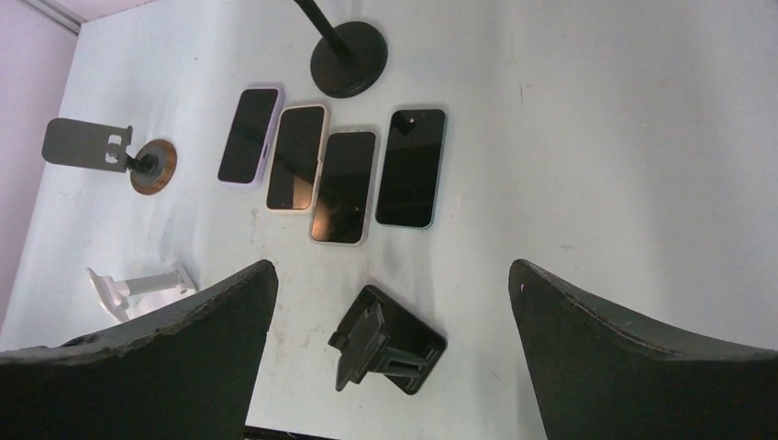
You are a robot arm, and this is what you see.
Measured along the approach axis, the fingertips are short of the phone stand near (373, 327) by 62mm.
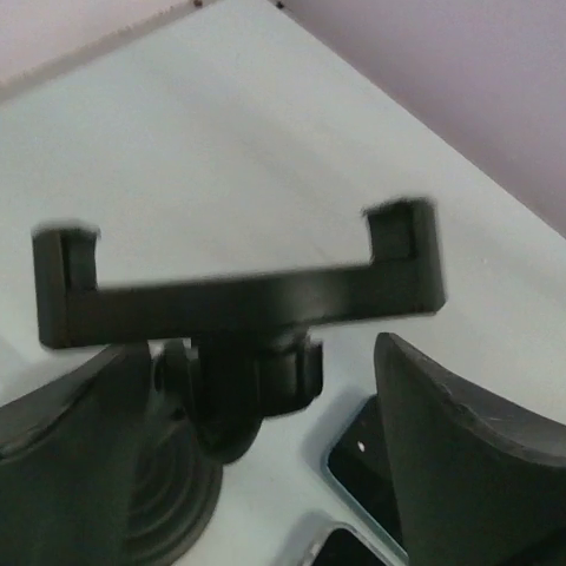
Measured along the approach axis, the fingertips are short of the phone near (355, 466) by 31mm.
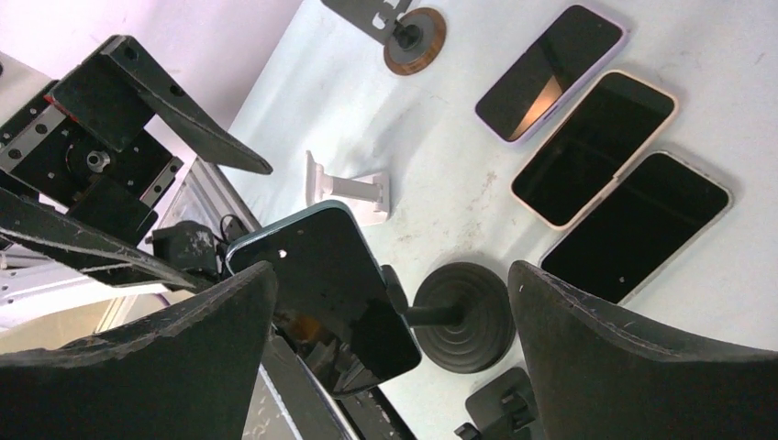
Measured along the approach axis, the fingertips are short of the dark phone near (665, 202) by 137mm.
